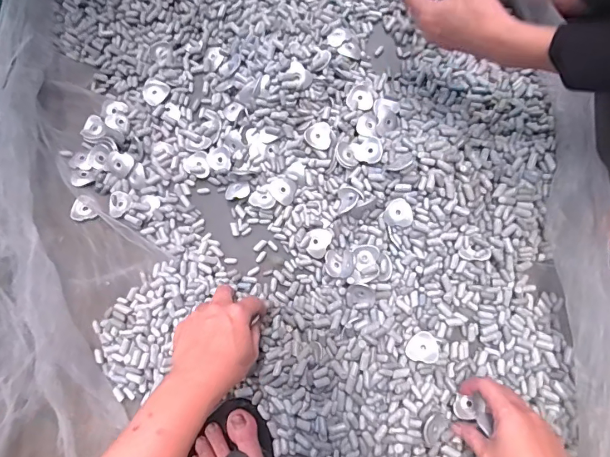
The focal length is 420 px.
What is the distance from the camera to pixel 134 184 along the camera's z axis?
0.568m

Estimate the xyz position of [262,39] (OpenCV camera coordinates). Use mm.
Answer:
(-58, -259, 573)

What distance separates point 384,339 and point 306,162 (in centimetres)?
24.6

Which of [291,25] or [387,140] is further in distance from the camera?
[291,25]

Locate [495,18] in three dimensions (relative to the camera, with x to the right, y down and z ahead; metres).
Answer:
(0.179, -0.198, 0.394)

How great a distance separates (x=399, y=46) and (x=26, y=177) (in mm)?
533

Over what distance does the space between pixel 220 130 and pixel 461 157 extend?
317 millimetres

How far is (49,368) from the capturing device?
0.470 metres

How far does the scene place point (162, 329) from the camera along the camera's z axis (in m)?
0.501

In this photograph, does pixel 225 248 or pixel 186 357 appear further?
pixel 225 248

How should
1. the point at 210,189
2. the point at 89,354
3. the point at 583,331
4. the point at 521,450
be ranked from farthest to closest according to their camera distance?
the point at 210,189, the point at 89,354, the point at 583,331, the point at 521,450

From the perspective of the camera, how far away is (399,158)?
0.519 metres

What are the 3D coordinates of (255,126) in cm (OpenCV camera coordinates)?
(-6.6, -13.6, 55.7)

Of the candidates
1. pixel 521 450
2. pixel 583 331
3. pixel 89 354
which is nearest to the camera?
pixel 521 450

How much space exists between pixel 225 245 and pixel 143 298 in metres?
0.120

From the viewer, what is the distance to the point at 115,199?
0.556m

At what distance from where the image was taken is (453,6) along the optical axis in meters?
0.411

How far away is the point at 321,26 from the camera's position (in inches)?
23.81

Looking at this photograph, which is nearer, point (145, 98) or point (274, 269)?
point (274, 269)

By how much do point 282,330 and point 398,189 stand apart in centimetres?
21.9

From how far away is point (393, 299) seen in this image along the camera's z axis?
51.0 cm

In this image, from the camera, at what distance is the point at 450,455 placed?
1.518 feet

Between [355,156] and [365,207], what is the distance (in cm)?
6.7
